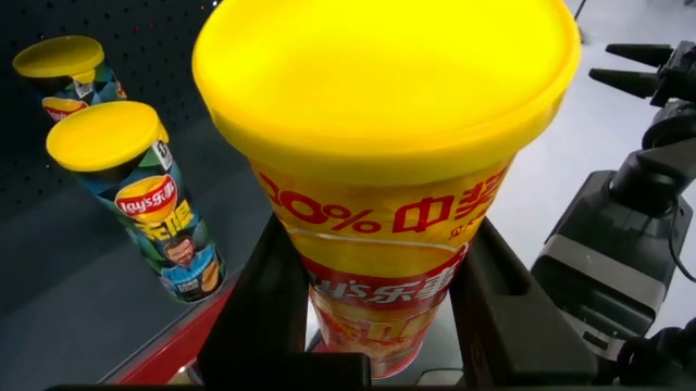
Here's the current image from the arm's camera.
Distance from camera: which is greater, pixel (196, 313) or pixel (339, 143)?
pixel (196, 313)
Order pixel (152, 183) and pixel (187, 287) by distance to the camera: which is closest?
pixel (152, 183)
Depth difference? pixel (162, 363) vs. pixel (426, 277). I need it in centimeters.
26.9 cm
